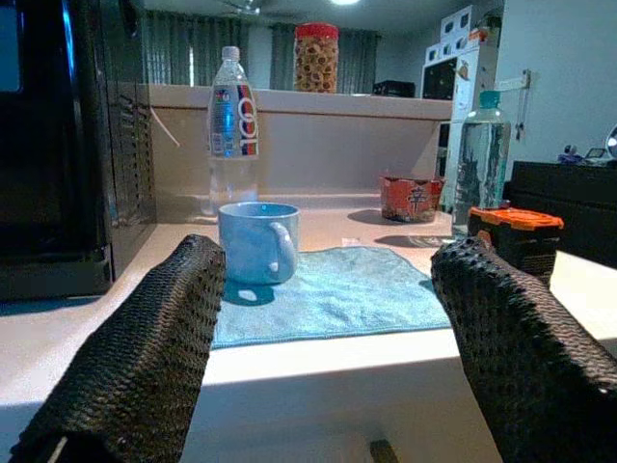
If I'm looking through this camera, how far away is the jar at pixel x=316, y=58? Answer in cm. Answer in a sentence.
The jar at pixel x=316, y=58 has a depth from the camera of 78.7 cm.
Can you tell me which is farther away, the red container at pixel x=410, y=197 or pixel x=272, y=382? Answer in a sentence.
Comparing pixel x=272, y=382 and the red container at pixel x=410, y=197, the more distant object is the red container at pixel x=410, y=197.
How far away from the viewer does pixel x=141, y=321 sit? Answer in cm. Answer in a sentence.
Pixel x=141, y=321 sits 6.2 cm from the camera.
